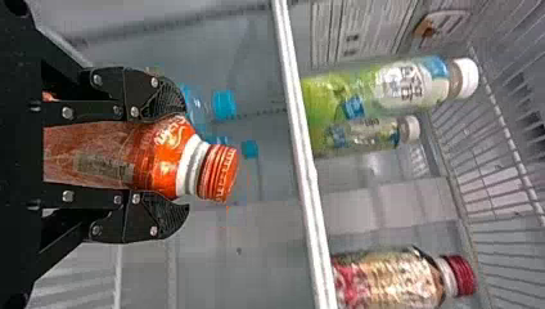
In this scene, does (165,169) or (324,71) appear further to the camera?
(324,71)

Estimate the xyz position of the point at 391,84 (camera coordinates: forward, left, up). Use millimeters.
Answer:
(271, -112, 67)

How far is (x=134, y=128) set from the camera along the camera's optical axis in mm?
147

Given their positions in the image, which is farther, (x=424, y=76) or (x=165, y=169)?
(x=424, y=76)

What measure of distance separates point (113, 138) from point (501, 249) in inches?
23.63

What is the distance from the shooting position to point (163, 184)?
0.146m

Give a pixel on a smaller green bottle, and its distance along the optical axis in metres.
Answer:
(366, 134), 0.418 metres

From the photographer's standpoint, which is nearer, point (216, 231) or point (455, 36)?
point (455, 36)

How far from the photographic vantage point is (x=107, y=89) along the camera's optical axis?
0.389 feet

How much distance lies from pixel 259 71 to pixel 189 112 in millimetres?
196

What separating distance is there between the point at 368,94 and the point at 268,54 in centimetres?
21.1

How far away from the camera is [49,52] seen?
96 mm

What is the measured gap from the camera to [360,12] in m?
0.373

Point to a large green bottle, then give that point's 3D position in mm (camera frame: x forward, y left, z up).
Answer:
[379, 90], at (273, -101, 61)

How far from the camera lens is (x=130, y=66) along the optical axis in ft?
1.370

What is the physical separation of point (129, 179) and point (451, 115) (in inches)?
22.28

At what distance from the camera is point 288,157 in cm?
61.1

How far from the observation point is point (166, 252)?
0.552 m

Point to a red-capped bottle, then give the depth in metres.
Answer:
(391, 281), 0.243 metres

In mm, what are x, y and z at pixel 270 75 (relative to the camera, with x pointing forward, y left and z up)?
(484, 11, 135)
